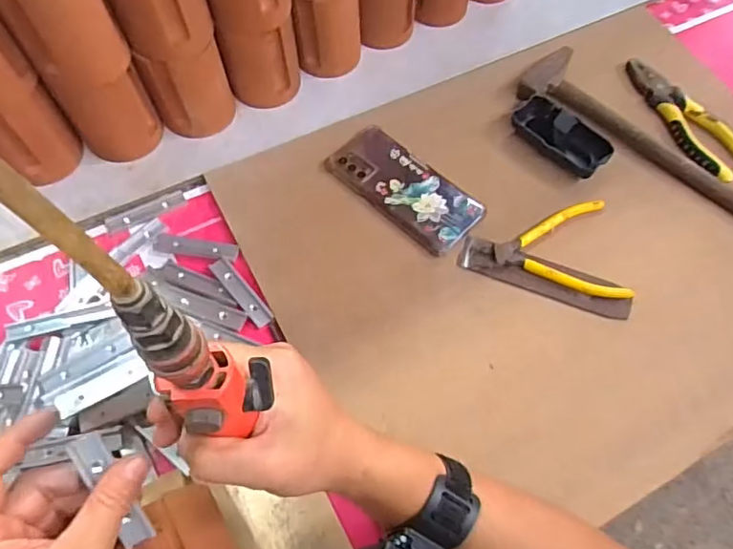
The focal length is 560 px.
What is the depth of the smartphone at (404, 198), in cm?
58.6
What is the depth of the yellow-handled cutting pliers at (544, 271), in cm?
55.6
